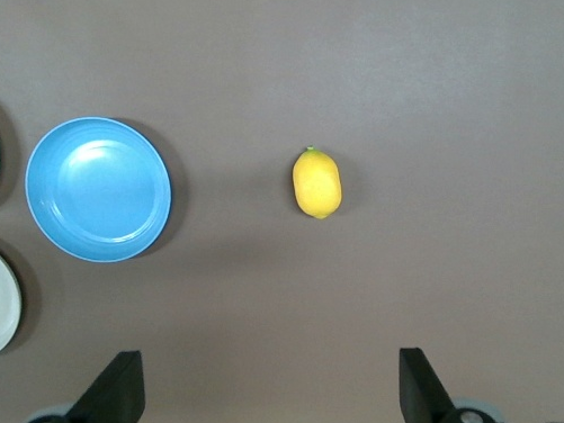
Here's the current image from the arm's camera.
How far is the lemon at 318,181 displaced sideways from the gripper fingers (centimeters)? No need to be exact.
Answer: Close to 3 cm to the right.
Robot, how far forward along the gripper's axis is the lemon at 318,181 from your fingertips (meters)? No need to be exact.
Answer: 0.37 m ahead.
